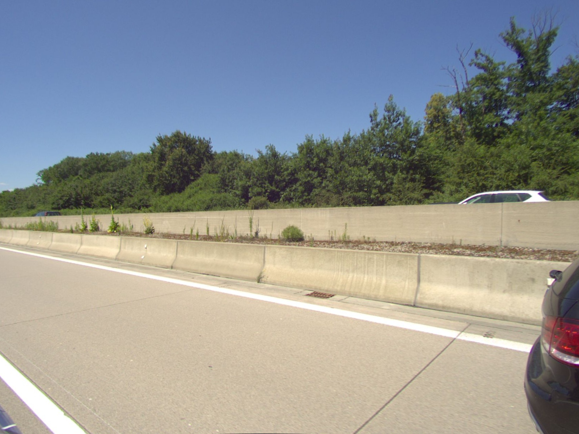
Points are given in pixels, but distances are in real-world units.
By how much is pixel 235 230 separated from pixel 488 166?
2347cm

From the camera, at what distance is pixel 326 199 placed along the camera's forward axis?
38.0 meters

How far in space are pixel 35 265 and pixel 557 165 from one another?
31.5 meters

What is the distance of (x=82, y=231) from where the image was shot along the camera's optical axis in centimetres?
1648

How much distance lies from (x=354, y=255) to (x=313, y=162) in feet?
114

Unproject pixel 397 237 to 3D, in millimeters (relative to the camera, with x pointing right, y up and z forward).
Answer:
(2561, -459, 8774)

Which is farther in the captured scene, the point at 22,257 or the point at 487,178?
the point at 487,178

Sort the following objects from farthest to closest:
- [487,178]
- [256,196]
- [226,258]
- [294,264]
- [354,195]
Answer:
[256,196] → [354,195] → [487,178] → [226,258] → [294,264]

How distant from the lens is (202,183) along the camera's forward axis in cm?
5584

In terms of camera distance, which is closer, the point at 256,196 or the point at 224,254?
the point at 224,254

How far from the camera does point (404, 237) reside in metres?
8.65

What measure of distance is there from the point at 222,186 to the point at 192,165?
20.5m

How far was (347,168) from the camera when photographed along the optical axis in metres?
35.3

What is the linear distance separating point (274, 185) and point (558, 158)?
27.7m

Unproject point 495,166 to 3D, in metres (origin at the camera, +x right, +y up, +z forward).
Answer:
(15.44, 3.72, 28.27)

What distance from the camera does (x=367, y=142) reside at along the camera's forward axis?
3455 centimetres

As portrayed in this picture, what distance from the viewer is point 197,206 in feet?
155

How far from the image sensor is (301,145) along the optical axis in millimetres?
43917

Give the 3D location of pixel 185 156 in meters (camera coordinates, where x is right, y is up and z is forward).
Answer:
(-18.86, 10.55, 64.02)

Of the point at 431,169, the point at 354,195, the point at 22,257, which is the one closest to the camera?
the point at 22,257

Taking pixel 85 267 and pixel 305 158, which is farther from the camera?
pixel 305 158

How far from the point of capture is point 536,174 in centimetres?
2580

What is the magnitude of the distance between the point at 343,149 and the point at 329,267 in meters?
33.6
